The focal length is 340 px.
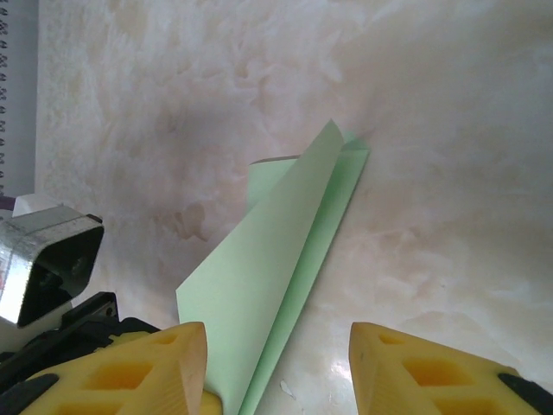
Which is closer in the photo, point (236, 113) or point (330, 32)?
point (330, 32)

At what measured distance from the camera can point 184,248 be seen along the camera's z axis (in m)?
0.255

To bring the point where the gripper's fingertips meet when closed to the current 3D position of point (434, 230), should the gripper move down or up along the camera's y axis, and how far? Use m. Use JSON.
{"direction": "up", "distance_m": 0.028}

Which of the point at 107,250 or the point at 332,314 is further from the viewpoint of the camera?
the point at 107,250

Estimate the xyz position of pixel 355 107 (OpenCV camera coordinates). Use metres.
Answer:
(0.036, -0.047, 0.155)

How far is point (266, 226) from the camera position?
5.46 inches

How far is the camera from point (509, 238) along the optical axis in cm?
11.4

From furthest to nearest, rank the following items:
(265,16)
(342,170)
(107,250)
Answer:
1. (107,250)
2. (265,16)
3. (342,170)

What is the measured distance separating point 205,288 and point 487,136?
12.3 centimetres

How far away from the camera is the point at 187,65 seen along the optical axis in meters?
0.254

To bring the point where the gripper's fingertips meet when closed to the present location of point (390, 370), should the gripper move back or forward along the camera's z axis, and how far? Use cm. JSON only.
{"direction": "back", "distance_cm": 2.8}

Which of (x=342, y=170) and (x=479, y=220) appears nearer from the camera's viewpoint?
(x=479, y=220)

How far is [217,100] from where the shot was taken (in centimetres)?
22.8

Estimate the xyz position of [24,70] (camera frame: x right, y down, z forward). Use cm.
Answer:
(-48.1, -26.8, 64.1)

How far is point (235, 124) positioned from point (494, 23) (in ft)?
0.464

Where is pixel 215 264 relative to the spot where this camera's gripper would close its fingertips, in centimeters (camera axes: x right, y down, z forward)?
(-2.6, -1.3, 4.8)

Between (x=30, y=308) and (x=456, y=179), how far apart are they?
17.9cm

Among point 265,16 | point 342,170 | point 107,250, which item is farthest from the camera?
point 107,250

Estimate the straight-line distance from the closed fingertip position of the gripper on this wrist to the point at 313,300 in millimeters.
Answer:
81

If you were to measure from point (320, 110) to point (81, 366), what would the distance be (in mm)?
144

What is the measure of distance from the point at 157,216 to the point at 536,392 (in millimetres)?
269

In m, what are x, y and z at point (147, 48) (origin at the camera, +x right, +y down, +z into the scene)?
(-0.115, -0.145, 0.300)

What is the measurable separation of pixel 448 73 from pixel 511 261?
0.236 feet

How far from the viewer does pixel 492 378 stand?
0.062 metres

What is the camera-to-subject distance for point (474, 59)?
12.2 centimetres

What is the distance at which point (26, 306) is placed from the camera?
0.138 meters

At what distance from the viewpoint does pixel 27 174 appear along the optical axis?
650mm
